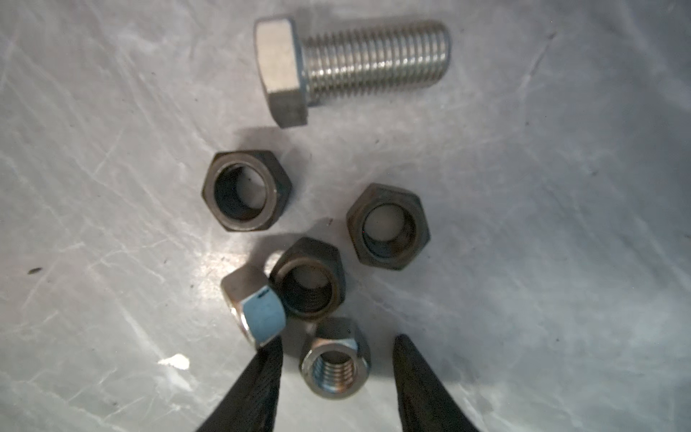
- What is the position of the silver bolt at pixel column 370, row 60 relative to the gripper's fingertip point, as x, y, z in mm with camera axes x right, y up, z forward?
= 9, 86, -32
